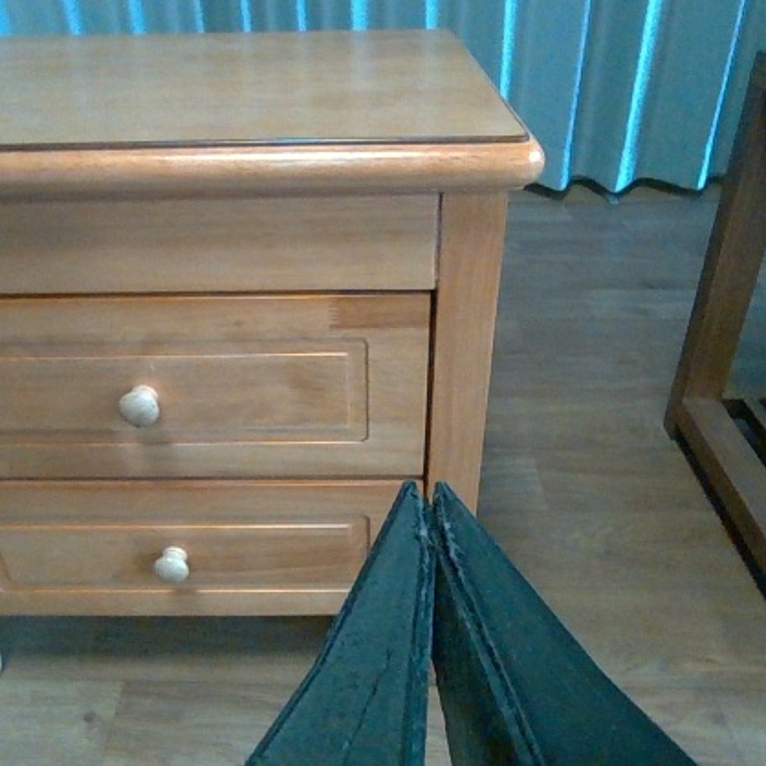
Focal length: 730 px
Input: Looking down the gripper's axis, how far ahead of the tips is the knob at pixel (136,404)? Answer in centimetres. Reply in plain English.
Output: Along the gripper's pointing direction, the knob at pixel (136,404) lies ahead of the fingertips by 29.5 cm.
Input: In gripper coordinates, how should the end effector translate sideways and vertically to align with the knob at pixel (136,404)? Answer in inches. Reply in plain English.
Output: To line the gripper up with the knob at pixel (136,404) in its own frame, it should move 5.5 in left and 7.7 in down.
